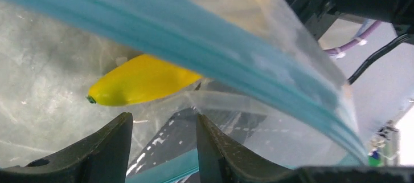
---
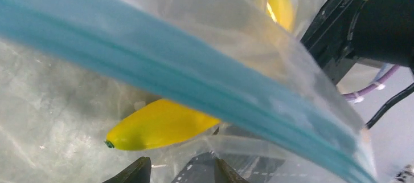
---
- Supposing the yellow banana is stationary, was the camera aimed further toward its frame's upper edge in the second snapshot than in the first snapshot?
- Yes
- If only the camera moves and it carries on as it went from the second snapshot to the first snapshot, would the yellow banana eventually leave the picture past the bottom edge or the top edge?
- The top edge
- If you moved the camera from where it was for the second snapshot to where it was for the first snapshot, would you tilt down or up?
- Down
